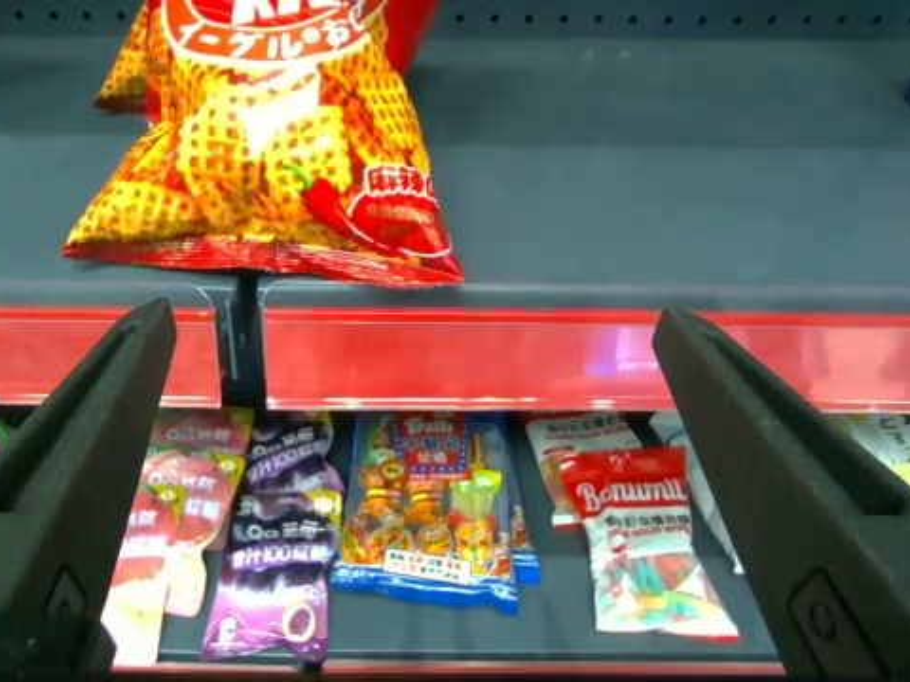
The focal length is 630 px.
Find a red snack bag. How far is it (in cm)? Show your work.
Position in the image: (624, 484)
Endpoints: (626, 452), (667, 631)
Span in the image = √((667 - 626)² + (631 - 452)²) = 184 px
Actual span ≈ 17.3 cm
Depth = focal length · actual span / span in the image = 630 · 17.3 / 184 = 59.2 cm
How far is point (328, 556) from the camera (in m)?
0.579
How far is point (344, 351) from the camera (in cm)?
22.8
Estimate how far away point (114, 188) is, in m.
0.214
